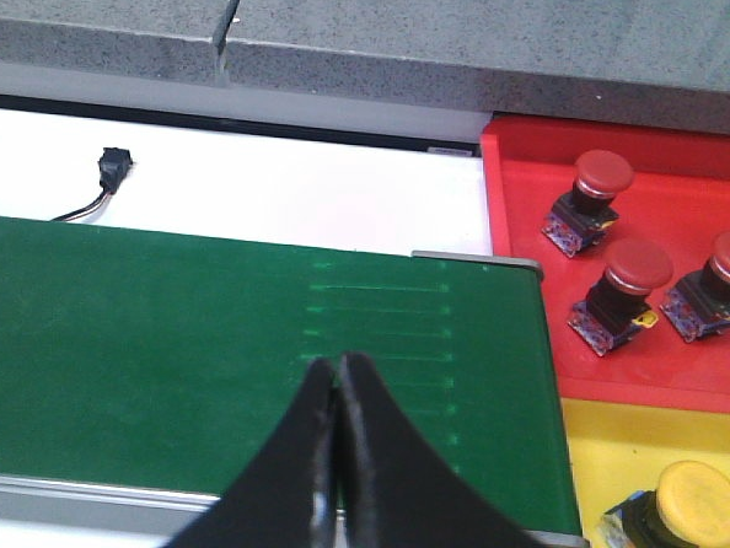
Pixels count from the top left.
If this photo were mirrored top-to-bottom, would the green conveyor belt located at (119, 356) appear on the left or right of the yellow button located at (693, 493)?
Left
If this image were spun half a turn, would the gripper appear right of the green conveyor belt located at (119, 356)?
No
Which side should I shove the yellow button located at (693, 493) from, left or right, so it slides out of the frame across the closer side edge?
Left
Suppose the yellow plastic tray located at (622, 444) gets bumped rightward in the photo. Does that move it toward the centre?
No
